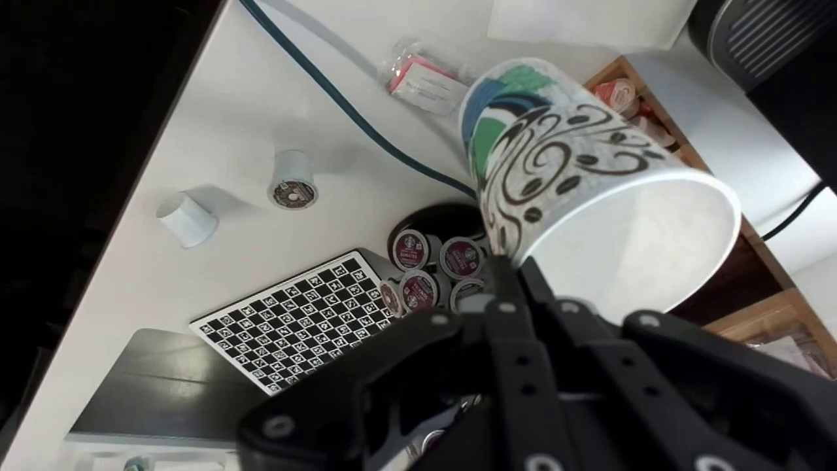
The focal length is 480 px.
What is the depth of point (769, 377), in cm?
9.9
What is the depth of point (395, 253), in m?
0.582
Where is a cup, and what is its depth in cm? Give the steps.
Location: (623, 220)
Edge pixels: (459, 114), (702, 284)
Size in the image = sqrt((702 - 459)^2 + (284 - 114)^2) = 297 px
Actual size ≈ 12.6 cm
Depth = focal length * actual size / size in the image = 480 * 12.6 / 297 = 20.4 cm
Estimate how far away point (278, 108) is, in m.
0.457
